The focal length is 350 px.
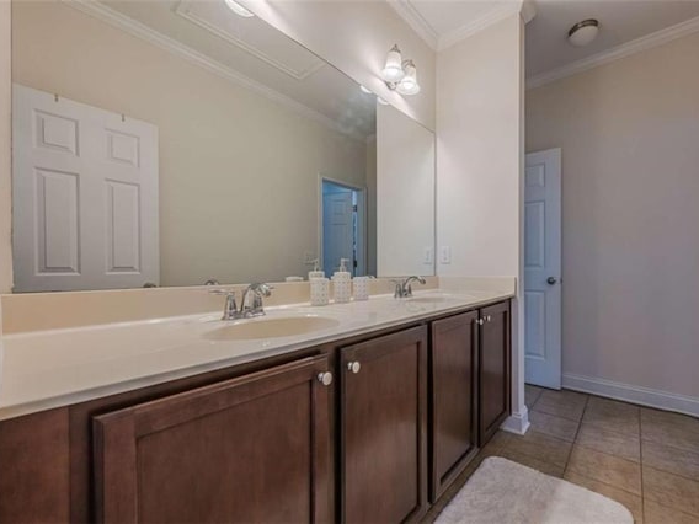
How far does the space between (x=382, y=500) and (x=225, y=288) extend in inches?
34.3

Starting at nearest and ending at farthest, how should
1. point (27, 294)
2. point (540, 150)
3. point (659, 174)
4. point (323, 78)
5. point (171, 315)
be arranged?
point (27, 294) → point (171, 315) → point (323, 78) → point (659, 174) → point (540, 150)

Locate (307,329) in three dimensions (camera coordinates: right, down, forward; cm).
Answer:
(-15, 24, 124)

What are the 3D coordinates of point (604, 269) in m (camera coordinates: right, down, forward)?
(1.89, 0.06, 2.46)

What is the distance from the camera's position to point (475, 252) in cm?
219

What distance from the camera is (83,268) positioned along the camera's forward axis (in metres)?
1.01

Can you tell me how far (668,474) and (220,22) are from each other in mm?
2747

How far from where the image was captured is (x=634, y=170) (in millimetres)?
2343

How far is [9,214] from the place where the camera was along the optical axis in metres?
0.90

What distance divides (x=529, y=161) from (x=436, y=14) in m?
1.34

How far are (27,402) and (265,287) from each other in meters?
0.82

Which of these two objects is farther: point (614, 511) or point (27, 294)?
point (614, 511)

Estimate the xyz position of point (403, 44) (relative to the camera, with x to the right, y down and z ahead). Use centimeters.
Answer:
(33, -133, 211)

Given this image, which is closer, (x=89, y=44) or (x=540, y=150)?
(x=89, y=44)

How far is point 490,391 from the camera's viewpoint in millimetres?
1734

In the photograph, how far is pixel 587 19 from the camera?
6.96 ft

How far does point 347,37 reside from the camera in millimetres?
1772

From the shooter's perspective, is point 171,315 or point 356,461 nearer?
point 356,461

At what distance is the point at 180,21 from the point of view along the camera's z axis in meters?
1.22

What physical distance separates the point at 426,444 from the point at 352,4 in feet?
6.79

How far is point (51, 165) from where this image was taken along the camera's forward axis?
3.14ft

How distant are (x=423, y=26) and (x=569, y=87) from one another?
1325mm

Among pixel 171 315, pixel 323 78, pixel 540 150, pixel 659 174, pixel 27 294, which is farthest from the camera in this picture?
pixel 540 150
